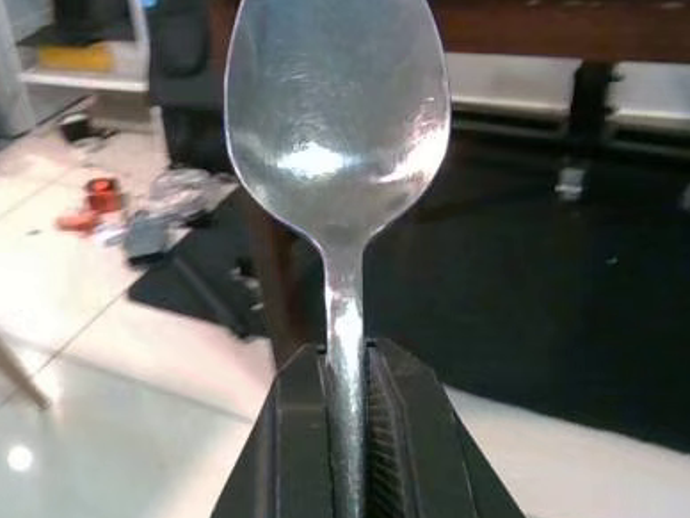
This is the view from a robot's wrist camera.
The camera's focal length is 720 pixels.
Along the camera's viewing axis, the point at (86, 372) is 119 cm out.
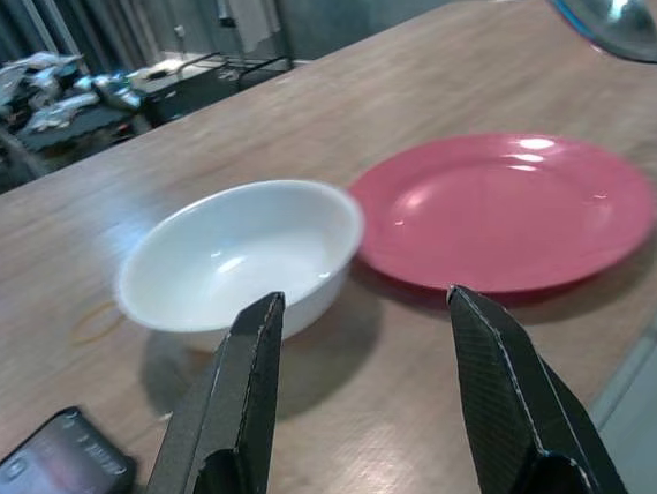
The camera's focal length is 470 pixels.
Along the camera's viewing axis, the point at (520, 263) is 29 cm out.
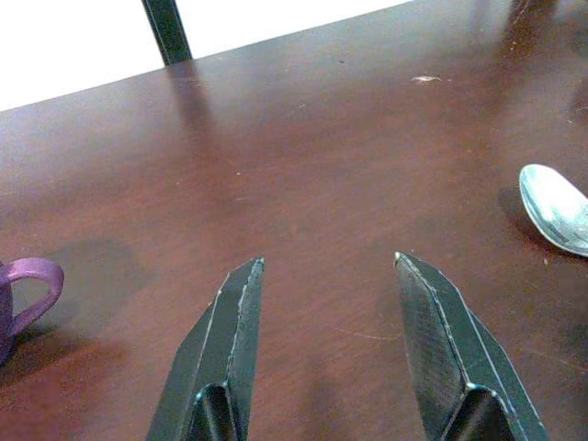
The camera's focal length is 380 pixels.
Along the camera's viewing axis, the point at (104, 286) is 26 cm out.
